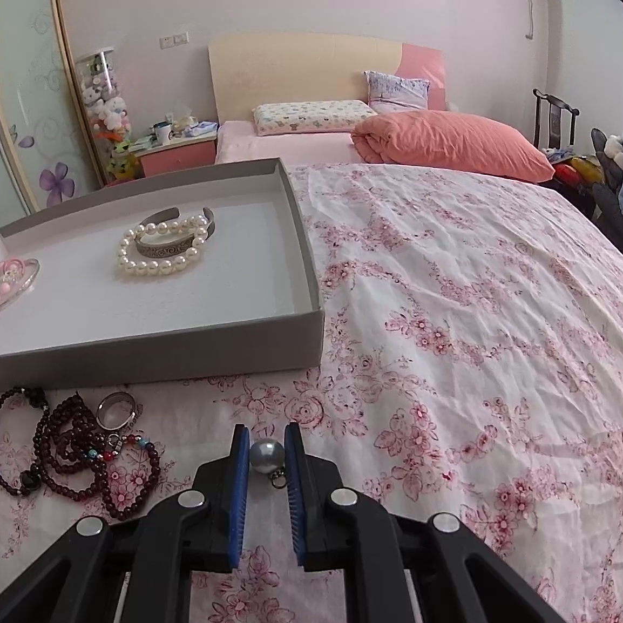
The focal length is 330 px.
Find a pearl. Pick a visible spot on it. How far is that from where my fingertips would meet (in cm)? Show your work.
Where the fingertips would meet: at (270, 442), depth ≈ 12.9 cm
Pearl: at (266, 454), depth ≈ 12.0 cm
Ahead = object depth - fingertip depth = 12.0 - 12.9 = -0.9 cm
Right of the fingertips ≈ -0.1 cm
Down from the fingertips ≈ 0.2 cm
Total distance = √(ahead² + right² + down²) = √((-0.9)² + (-0.1)² + 0.2²) = 0.9 cm
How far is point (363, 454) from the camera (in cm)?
12.4
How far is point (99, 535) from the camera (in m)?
0.061
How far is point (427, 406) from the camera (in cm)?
13.2
